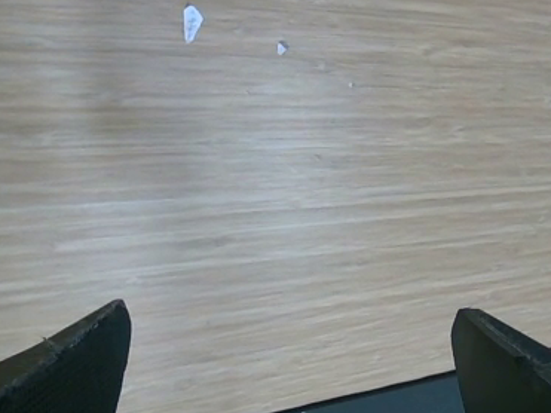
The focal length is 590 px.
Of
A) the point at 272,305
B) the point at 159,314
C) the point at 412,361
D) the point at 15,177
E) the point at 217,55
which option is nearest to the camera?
the point at 15,177

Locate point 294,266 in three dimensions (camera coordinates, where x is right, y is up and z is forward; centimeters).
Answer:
(1.1, -3.5, 33.4)

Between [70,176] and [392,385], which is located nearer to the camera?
[70,176]

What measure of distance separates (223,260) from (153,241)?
1.56 inches

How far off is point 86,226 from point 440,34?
0.720ft

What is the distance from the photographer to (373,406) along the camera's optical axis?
0.382 metres

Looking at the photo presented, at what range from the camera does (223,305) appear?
0.323 m

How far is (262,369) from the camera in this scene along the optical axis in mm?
343

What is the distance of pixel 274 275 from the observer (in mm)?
331

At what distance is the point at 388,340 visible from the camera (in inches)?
14.78

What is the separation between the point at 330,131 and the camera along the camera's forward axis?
1.058 ft

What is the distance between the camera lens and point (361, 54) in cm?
31.8

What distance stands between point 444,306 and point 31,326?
0.254 m

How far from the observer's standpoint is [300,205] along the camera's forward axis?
32.7 centimetres

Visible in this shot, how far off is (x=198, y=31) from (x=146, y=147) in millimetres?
60

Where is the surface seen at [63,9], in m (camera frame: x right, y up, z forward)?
(-0.091, 0.084, 0.260)

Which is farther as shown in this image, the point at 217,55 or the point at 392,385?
the point at 392,385

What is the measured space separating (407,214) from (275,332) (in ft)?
0.353

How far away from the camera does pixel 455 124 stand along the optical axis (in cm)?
35.3

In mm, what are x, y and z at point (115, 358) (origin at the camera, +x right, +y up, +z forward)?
(-37, -35, 135)

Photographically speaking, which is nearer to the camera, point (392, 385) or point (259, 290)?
point (259, 290)

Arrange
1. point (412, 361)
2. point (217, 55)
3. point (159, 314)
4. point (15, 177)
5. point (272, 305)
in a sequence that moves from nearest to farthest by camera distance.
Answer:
point (15, 177) < point (217, 55) < point (159, 314) < point (272, 305) < point (412, 361)

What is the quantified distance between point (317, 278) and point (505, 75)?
0.566 ft
